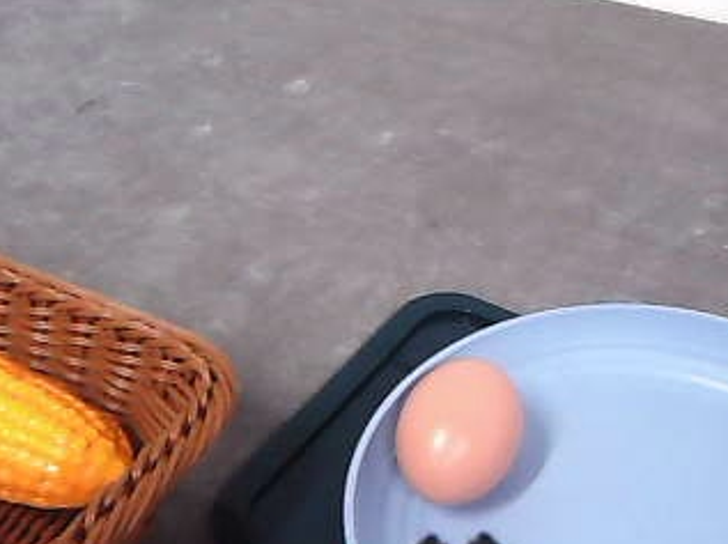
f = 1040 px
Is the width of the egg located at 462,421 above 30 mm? Yes.
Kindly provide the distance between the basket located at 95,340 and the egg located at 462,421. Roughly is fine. 135 mm.
